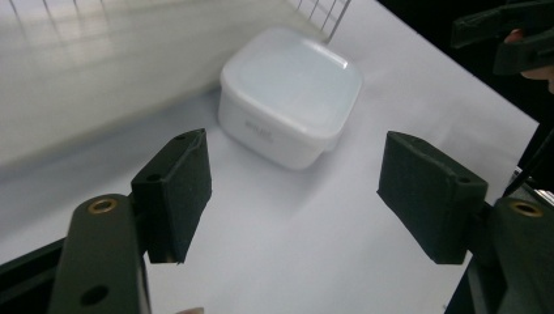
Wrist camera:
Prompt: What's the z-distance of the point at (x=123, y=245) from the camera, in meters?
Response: 0.060 m

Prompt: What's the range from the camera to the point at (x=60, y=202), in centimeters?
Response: 19.9 cm

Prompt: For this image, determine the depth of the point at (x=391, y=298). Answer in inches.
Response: 9.1 in

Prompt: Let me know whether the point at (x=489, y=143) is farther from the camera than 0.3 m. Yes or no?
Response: yes

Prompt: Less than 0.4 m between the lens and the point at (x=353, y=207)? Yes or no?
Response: yes

